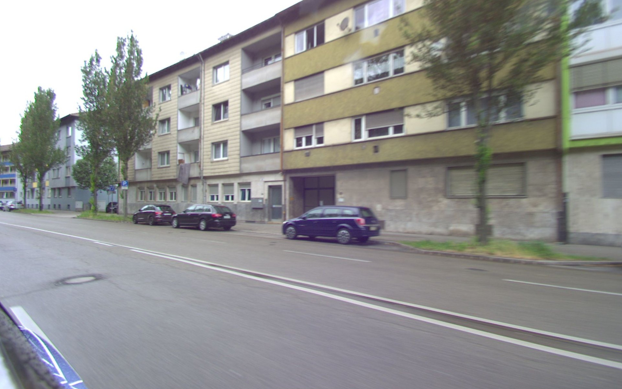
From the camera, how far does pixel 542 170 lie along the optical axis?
12467 millimetres

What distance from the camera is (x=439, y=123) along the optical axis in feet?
48.1

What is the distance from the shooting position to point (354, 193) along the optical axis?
17571mm

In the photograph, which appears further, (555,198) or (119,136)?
(119,136)

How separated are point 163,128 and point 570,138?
30.0m

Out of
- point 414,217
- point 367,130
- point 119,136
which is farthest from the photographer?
point 119,136

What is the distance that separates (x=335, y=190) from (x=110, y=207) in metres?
36.4

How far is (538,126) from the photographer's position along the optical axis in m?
12.3

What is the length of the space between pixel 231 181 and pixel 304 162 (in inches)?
284

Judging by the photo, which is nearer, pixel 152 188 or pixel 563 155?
pixel 563 155

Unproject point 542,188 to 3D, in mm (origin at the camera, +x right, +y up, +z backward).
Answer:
(8819, 228, -12466)

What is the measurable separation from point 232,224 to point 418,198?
32.8ft

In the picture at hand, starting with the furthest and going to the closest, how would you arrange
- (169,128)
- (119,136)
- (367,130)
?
(169,128)
(119,136)
(367,130)

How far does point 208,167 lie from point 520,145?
807 inches

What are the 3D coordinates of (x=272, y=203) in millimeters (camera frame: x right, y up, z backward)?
(-2599, -625, -21745)

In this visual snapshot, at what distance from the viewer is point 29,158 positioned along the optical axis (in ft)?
126

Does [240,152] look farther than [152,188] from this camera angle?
No

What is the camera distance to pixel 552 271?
8.39 metres

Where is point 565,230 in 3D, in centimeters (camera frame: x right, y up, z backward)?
(925, -127, -1194)

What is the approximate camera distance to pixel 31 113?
3940 centimetres

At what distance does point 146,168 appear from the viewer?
110 feet

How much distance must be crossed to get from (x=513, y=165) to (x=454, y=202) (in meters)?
2.66

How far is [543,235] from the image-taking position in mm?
12416
